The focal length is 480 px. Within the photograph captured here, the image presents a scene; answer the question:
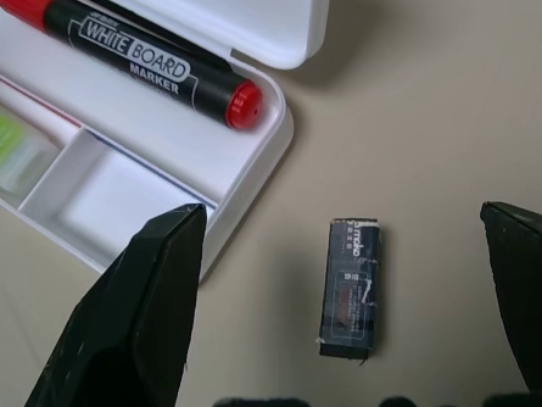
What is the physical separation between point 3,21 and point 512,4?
8.19 inches

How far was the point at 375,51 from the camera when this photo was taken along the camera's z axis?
0.181 m

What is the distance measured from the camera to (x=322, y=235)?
6.41 inches

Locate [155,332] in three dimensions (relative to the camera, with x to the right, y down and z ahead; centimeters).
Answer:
(-2.1, 2.3, 8.8)

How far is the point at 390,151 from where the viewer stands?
16.8cm

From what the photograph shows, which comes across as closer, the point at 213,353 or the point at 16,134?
the point at 213,353

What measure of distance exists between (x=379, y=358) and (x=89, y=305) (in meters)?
0.096

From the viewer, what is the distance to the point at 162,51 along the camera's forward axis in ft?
0.567

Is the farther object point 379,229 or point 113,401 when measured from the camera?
point 379,229

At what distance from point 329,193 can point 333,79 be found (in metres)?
0.045

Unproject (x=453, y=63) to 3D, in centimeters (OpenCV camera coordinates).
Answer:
(6.9, -5.2, 17.4)

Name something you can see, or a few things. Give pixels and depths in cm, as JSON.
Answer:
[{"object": "small dark block", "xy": [350, 289], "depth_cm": 14.3}]

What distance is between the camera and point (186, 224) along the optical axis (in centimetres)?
11.0

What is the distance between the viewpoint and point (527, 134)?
162mm

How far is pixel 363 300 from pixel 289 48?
86 mm

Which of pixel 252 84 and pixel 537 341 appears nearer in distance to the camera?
pixel 537 341

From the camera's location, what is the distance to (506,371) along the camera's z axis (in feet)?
0.463

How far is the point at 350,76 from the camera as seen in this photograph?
17.9 cm
